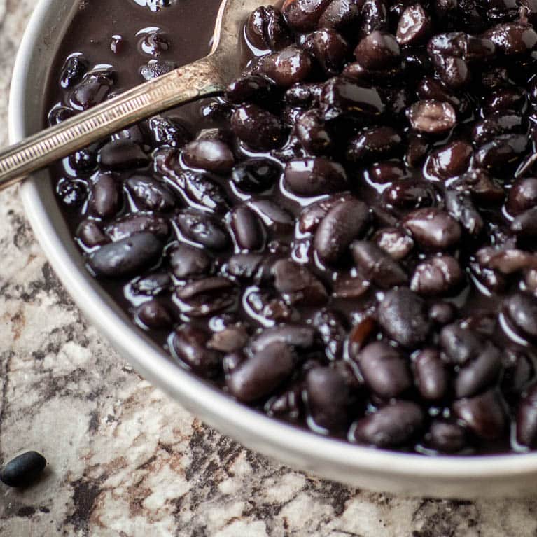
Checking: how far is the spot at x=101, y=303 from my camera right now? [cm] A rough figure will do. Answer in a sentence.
It's roughly 24 centimeters from the lens.

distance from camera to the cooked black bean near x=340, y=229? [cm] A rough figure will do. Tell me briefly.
Estimated at 24 centimeters.

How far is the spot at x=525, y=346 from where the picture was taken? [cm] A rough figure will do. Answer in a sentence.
The depth is 23 centimeters.

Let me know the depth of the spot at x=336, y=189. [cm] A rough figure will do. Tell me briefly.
Depth: 25 centimeters.

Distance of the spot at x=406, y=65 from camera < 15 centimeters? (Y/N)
N

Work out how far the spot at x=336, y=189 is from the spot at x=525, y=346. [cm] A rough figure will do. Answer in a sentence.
It's about 5 centimeters.

